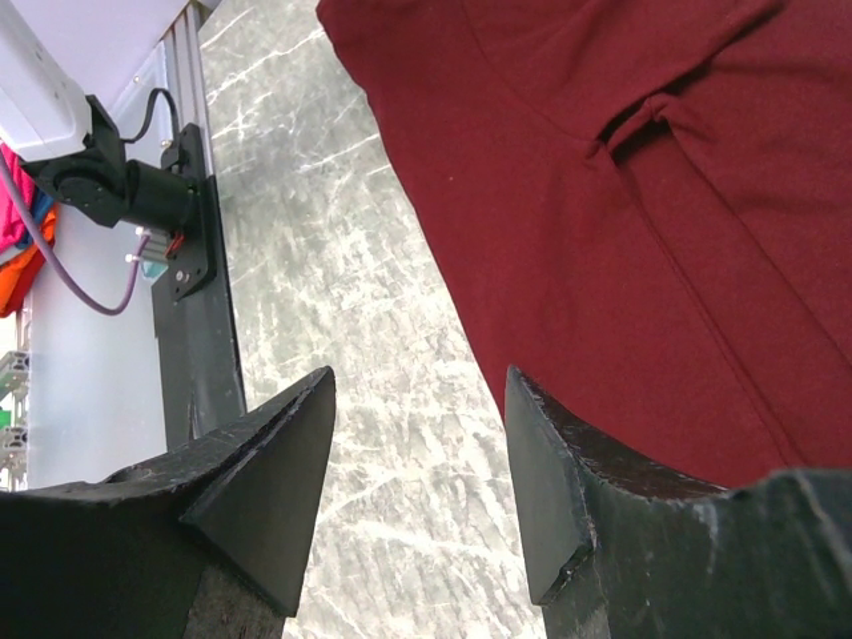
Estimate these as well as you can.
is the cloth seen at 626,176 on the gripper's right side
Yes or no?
Yes.
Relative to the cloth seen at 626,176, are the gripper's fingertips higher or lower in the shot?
Lower.
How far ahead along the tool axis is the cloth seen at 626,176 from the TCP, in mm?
149
